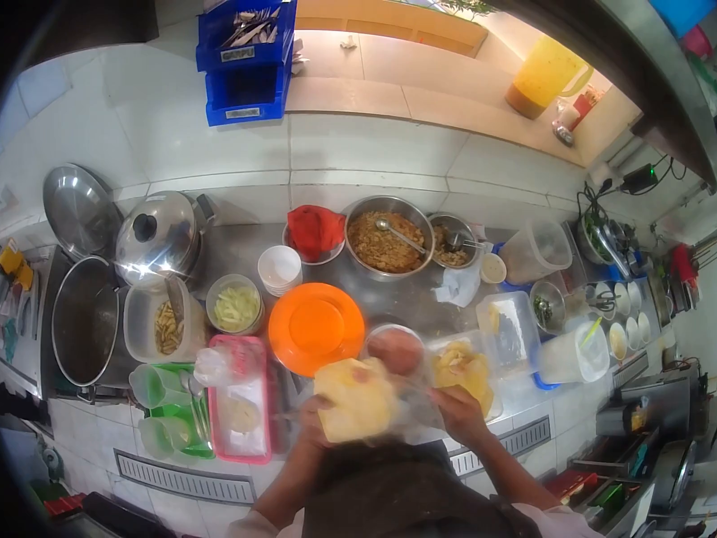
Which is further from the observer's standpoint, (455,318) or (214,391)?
(455,318)

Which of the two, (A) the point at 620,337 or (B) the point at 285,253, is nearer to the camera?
(B) the point at 285,253

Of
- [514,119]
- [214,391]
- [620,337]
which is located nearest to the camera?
[214,391]

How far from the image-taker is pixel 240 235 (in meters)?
0.73

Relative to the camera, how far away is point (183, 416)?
1.553 ft

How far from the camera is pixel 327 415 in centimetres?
42.7

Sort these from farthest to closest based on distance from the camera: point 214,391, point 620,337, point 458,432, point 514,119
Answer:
point 620,337
point 514,119
point 214,391
point 458,432

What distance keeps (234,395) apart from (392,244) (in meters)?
0.53

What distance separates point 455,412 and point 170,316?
61.9cm

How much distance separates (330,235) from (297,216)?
97 millimetres

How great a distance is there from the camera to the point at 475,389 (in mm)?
584

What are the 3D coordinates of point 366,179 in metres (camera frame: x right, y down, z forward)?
(0.017, -0.215, 0.642)

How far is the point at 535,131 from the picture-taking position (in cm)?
62.7

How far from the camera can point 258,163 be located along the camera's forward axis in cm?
59.4

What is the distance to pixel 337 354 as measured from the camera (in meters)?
0.55

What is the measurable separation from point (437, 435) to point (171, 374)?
0.66 m

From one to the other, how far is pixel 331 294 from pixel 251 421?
13.77 inches

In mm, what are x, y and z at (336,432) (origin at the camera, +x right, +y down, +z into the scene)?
(-45, 278, 413)

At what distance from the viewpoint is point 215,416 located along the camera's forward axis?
1.616 ft

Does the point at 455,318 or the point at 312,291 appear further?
the point at 455,318

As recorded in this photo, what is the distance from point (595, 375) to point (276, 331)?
822 mm

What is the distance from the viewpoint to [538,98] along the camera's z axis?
0.58 m

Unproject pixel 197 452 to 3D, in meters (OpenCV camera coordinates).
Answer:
(-0.405, 0.432, 0.467)
